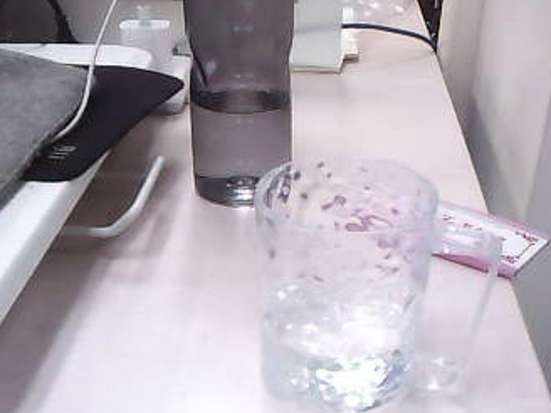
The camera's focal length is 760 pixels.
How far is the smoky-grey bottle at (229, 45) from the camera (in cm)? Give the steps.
Actual size ≈ 6.5 cm
Opposite edges: (190, 44), (291, 49)
Size in pixels = √((291 − 190)² + (49 − 44)²) = 101 px
Distance = focal length × actual size / size in pixels = 760 × 6.5 / 101 = 48.9 cm
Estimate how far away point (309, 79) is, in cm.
77.7
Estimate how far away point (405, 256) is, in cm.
30.6
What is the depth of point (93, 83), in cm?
52.9
